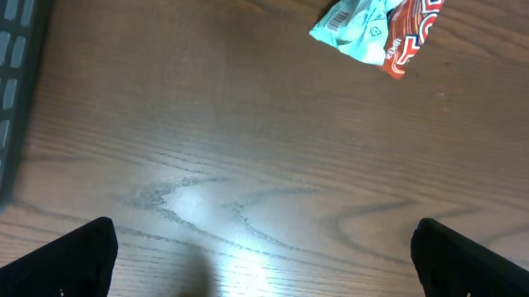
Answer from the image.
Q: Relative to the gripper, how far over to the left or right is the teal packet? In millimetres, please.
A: 83 mm to the right
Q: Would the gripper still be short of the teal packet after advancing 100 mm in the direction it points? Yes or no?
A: Yes
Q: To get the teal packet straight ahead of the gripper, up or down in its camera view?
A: Up
